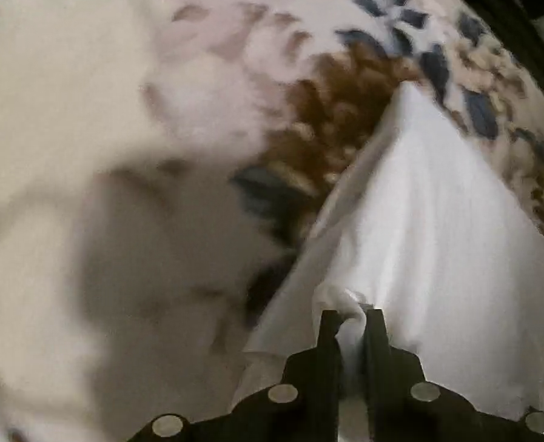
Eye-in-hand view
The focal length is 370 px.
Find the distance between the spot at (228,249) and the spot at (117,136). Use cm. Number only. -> 7.2
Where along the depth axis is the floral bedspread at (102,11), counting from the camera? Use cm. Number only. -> 15.5
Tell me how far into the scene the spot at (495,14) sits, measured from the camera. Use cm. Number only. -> 25.7
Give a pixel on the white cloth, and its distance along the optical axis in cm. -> (430,235), 17.7 cm
